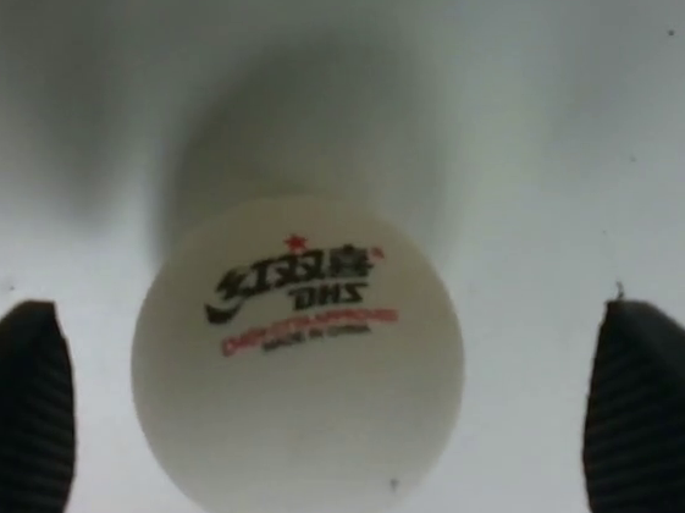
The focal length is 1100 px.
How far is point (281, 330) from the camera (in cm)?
11.3
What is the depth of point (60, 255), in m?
0.140
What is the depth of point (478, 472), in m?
0.156
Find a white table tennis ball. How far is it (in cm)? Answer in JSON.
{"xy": [298, 346], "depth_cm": 11.3}
